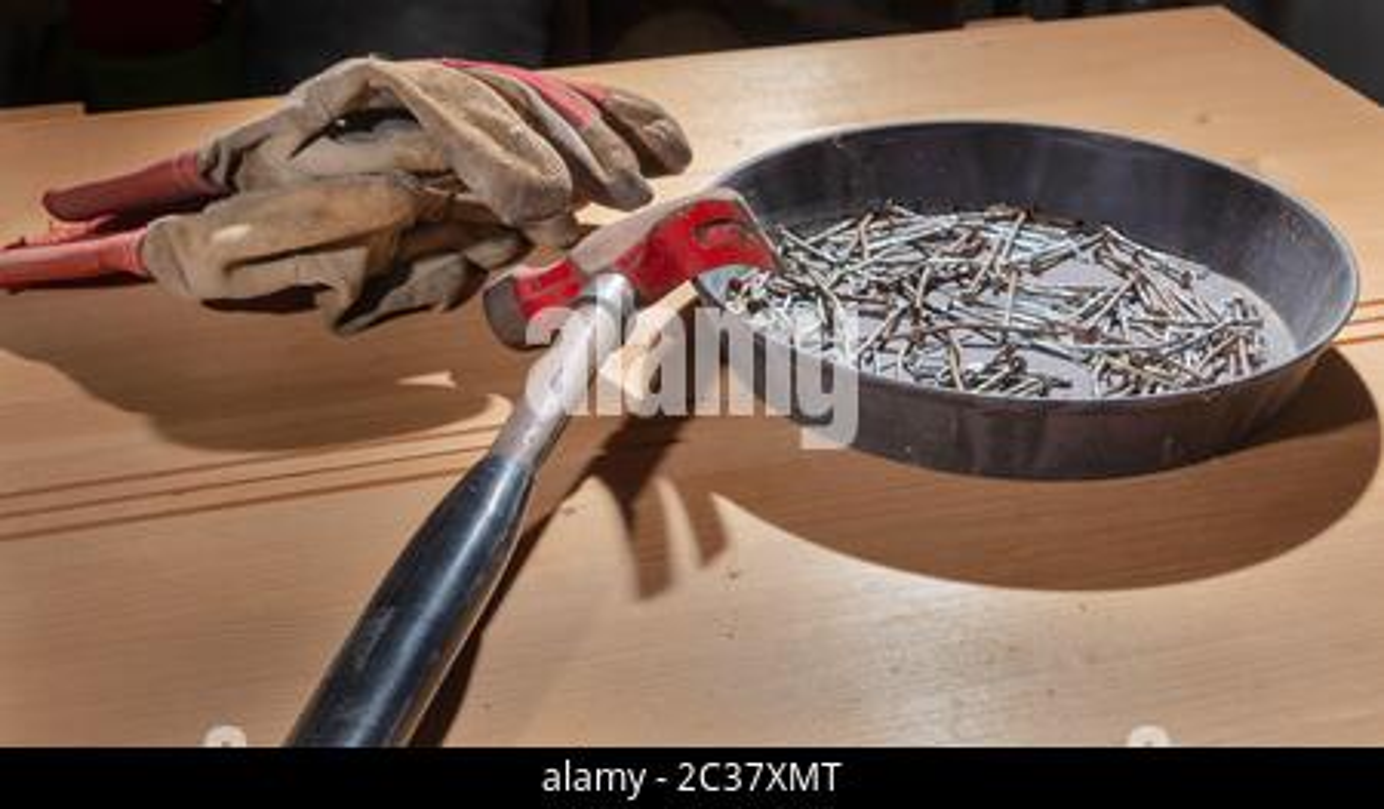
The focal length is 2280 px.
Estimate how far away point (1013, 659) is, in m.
0.813
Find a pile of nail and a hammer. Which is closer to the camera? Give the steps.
Pile of nail: pixel (1004, 302), depth ≈ 98.6 cm
Hammer: pixel (512, 466), depth ≈ 84.5 cm
Compare the depths: 84.5 < 98.6
Closer: hammer
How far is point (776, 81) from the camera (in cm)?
127.1
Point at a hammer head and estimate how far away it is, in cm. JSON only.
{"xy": [635, 256], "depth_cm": 94.7}
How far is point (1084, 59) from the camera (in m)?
1.289
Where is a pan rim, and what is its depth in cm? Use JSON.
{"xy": [1087, 401], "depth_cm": 85.0}
